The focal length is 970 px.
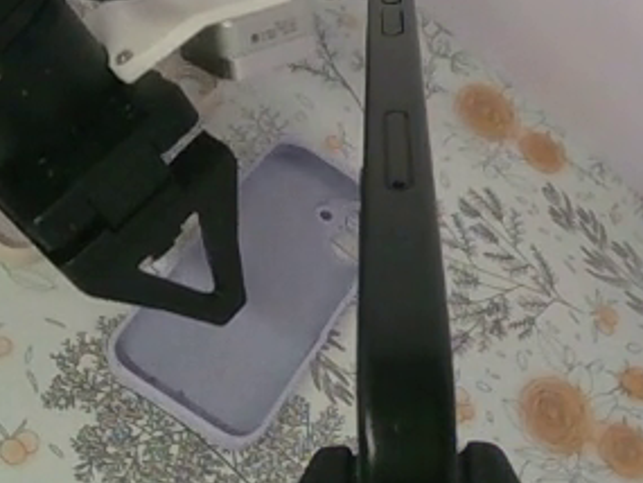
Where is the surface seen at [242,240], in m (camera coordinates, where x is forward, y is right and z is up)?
(0.468, -0.037, 0.001)

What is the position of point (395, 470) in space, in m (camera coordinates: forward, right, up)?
(0.082, 0.006, -0.019)

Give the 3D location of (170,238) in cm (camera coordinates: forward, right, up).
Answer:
(33.6, -5.1, 0.2)

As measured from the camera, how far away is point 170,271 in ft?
1.40

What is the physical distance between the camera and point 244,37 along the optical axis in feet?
1.16

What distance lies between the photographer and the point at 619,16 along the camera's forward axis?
0.50m

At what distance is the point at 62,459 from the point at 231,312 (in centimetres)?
9.0

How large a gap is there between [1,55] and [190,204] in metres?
0.08

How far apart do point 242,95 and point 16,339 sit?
6.76 inches

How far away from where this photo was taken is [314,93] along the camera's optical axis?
525mm

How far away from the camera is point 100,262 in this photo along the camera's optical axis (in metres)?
0.32

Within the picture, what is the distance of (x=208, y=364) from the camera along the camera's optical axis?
43.4 centimetres

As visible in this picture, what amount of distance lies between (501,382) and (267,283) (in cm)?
12.5

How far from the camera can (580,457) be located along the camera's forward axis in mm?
469

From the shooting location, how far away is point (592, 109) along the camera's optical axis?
552 mm

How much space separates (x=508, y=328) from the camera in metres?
0.49

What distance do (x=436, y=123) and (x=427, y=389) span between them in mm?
468

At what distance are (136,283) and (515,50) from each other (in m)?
0.31
